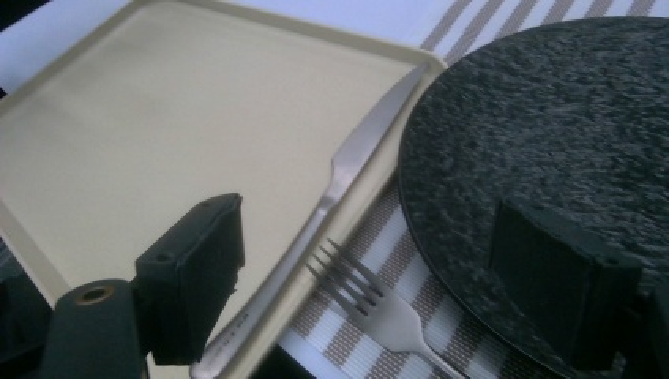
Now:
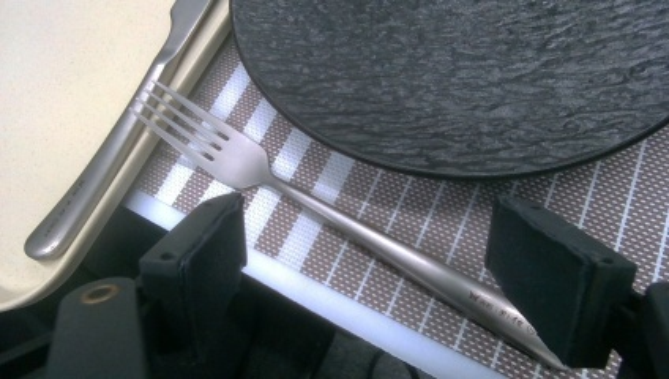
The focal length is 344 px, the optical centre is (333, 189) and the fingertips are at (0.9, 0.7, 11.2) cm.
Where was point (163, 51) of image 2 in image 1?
[324, 197]
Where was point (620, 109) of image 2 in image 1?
out of view
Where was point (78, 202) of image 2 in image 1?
[240, 335]
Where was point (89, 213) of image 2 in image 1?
[248, 348]
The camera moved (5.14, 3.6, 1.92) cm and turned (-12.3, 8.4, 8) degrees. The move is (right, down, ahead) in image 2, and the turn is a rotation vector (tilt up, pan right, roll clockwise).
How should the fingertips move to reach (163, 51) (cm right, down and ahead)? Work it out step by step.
In image 1: (324, 197)
Lens distortion: small
Without the rotation = (324, 197) rotated by (12.3, -8.4, -8) degrees = (268, 127)
Disparity in x = 268 − 163 = 105 px
Pixels from centre = 268 − 333 = -65 px
Depth = (focal length × move right − pixels from centre × move ahead) ÷ disparity = (344 × 5.14 − (-65) × 1.92) ÷ 105 = (1768.16 − (-124.8)) ÷ 105 = 1892.96 ÷ 105 = 18.0 cm
Right of the camera ≈ -9.0 cm
Down from the camera ≈ -7.3 cm
From the fingertips = (right, down, depth) − fingertips = (-9.0, -7.3, 18.0) − (0.9, 0.7, 11.2) = (-9.9, -8.0, 6.8) cm
Is that point where the fingertips would close? no
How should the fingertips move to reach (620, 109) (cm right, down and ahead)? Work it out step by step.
In image 1: out of view, so can't triangulate
Estimated depth ≈ 12.0 cm
Right of the camera = (x − centre x) × depth ÷ focal length = (620 − 333) × 12.0 ÷ 344 = 10.0 cm
Down from the camera = (y − centre y) × depth ÷ focal length = (109 − 189) × 12.0 ÷ 344 = -2.8 cm
From the fingertips = (right, down, depth) − fingertips = (10.0, -2.8, 12.0) − (0.9, 0.7, 11.2) = (9.1, -3.5, 0.8) cm
Is that point where the fingertips would close? no
